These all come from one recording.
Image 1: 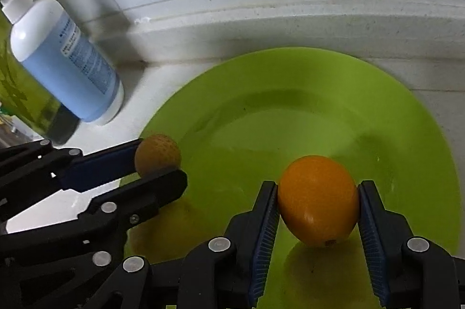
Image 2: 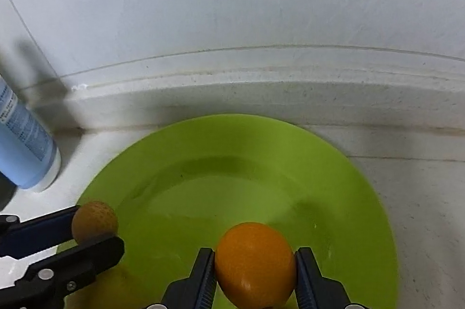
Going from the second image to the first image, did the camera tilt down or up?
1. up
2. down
2
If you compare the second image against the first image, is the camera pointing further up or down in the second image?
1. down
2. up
2
